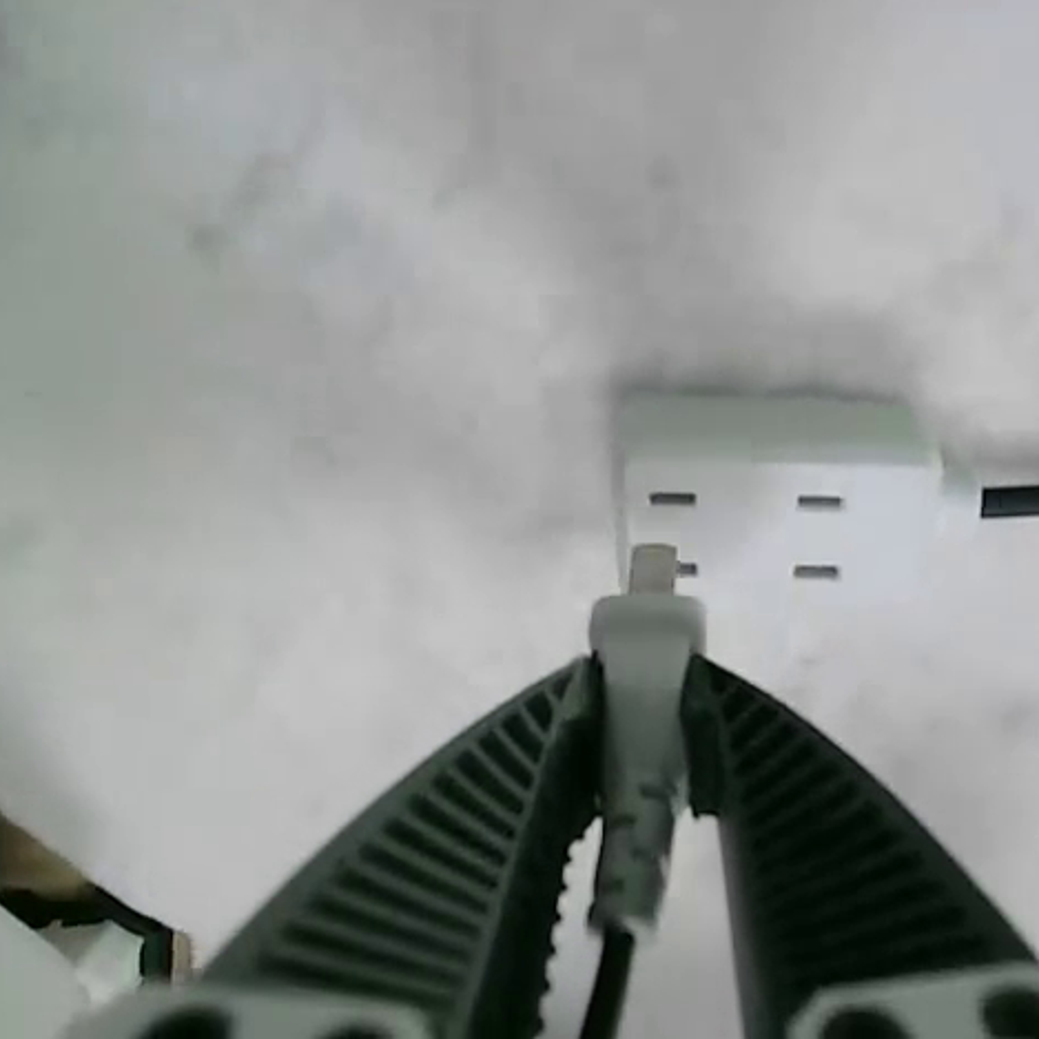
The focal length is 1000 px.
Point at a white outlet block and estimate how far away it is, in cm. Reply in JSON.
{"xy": [791, 501], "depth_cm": 15.5}
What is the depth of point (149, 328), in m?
0.167
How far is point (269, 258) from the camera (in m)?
0.158
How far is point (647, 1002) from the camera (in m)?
0.245
